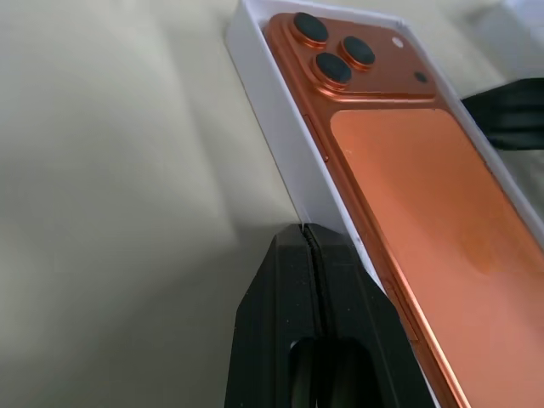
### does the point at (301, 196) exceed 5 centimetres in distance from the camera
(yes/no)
Yes

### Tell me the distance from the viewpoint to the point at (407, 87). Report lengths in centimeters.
13.9

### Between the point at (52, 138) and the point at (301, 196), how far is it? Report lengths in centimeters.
7.1

